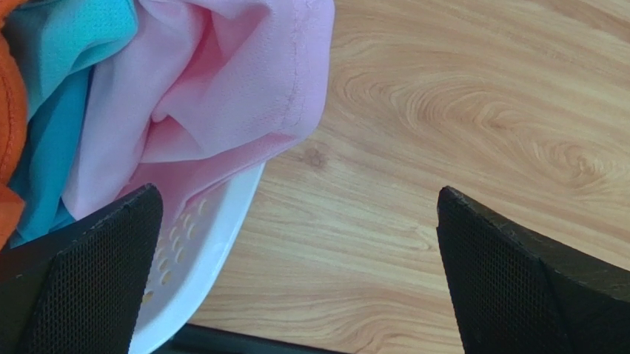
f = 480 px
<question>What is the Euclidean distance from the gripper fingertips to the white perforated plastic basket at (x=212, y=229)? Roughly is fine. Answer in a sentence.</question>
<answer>The distance from the fingertips to the white perforated plastic basket at (x=212, y=229) is 2 inches.</answer>
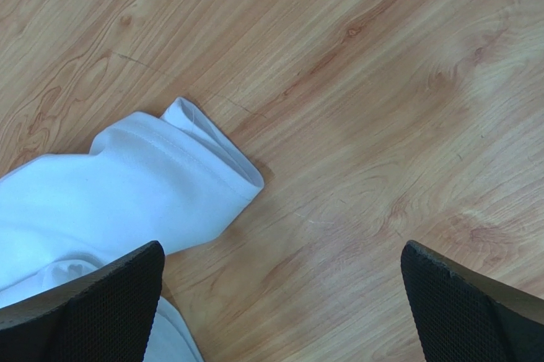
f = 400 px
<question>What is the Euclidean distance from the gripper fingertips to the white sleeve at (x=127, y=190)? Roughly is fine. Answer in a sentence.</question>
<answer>The distance from the fingertips to the white sleeve at (x=127, y=190) is 6 inches.</answer>
